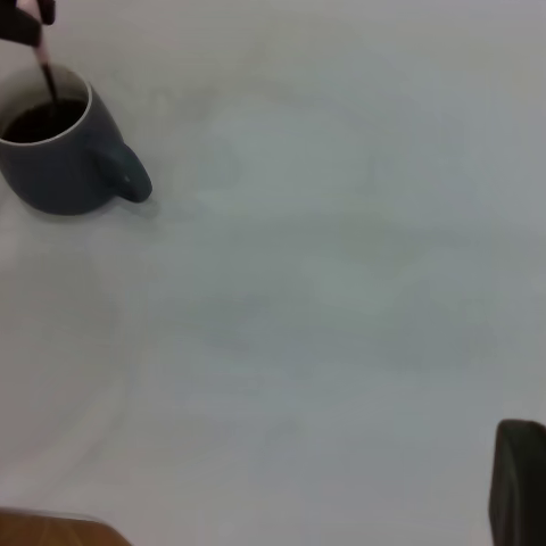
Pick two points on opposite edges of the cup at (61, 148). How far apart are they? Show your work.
Physical size ~ 9.5 cm
Edge pixels: (7, 182), (111, 117)
Apparent size = sqrt((111 - 7)**2 + (182 - 117)**2) = 123 px
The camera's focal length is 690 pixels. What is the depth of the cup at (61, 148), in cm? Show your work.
Depth = focal length * physical size / apparent size = 690 * 9.5 / 123 = 53.3 cm
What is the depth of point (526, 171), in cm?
60.4
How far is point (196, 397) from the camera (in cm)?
50.1
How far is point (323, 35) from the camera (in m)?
0.681
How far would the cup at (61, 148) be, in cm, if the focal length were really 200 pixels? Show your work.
Depth = focal length * physical size / apparent size = 200 * 9.5 / 123 = 15.4 cm
